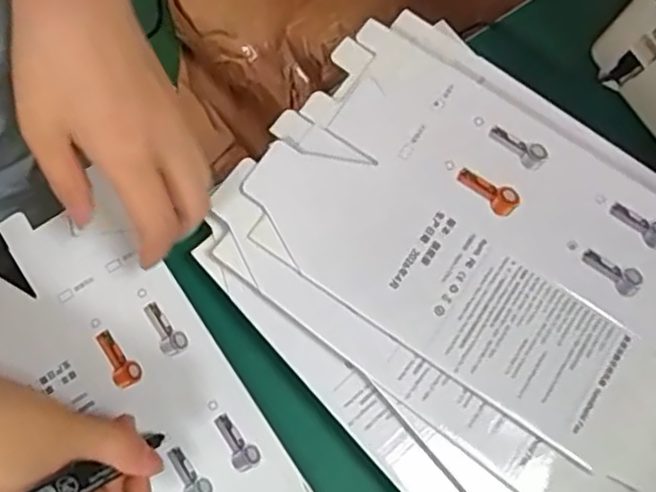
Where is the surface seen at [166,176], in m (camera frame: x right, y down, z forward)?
(-0.071, -0.030, 0.298)

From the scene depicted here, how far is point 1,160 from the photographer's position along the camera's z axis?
1.391 ft

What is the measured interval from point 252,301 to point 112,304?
8.1cm

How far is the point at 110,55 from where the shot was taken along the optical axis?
27.6 centimetres

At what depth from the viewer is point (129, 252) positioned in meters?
0.38

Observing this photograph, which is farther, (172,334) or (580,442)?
(172,334)

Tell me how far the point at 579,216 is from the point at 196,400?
21.9cm

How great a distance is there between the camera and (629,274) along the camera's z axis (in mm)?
354

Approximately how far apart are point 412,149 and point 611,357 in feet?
0.46

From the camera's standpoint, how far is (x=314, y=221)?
1.147ft

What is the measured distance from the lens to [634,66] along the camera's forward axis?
0.41 metres

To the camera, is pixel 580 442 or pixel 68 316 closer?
pixel 580 442

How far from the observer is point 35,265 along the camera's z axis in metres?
0.38

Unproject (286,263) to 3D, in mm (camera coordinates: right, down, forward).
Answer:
(-21, 9, 345)

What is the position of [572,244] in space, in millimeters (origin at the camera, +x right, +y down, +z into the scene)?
(120, -1, 355)

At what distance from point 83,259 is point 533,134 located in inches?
9.84

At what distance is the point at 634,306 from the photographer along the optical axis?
35.0cm

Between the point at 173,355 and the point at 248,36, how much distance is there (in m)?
0.81

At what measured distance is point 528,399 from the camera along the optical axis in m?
0.34

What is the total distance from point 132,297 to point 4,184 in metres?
0.15
